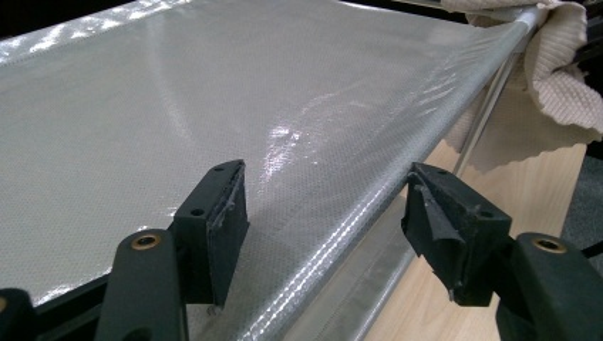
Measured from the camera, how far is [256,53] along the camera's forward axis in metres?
0.287

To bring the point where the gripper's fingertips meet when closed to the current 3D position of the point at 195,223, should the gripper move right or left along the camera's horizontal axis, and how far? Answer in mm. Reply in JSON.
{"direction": "left", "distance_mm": 36}

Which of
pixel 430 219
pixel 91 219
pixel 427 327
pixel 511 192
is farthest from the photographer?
pixel 511 192

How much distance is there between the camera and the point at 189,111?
9.20 inches

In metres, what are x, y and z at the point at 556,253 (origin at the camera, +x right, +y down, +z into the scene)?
(0.054, 0.017, 0.064)

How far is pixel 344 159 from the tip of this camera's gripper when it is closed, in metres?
0.066

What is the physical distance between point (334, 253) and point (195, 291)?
0.039m

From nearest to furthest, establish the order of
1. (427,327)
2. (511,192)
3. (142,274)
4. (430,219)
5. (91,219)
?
(142,274) < (430,219) < (91,219) < (427,327) < (511,192)

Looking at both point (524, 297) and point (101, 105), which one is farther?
point (101, 105)

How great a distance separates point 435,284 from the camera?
268mm

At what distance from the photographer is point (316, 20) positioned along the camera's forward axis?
0.313 m

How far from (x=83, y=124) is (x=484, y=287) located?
0.883ft

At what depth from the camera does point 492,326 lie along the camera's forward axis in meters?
0.243

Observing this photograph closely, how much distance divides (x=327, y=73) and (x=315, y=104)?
4.3 centimetres

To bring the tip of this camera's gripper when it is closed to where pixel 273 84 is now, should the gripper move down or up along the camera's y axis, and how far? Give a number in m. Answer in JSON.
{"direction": "up", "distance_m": 0.072}

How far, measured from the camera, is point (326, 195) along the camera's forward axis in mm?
144

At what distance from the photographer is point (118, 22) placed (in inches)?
13.91

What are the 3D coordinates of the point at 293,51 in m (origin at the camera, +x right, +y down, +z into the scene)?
(-0.007, -0.109, 0.283)

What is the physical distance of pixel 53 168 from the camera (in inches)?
7.83

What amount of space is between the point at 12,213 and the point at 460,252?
0.225 metres

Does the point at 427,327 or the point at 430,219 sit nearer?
the point at 430,219

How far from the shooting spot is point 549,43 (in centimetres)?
21.1

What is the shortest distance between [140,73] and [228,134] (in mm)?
134

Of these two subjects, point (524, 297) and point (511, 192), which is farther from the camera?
point (511, 192)

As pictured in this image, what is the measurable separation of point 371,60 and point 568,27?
0.427 ft

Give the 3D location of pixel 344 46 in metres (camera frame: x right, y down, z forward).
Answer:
(0.039, -0.112, 0.277)

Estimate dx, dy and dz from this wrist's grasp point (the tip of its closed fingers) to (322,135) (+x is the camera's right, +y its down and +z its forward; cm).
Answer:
(0.3, -2.5, 9.0)
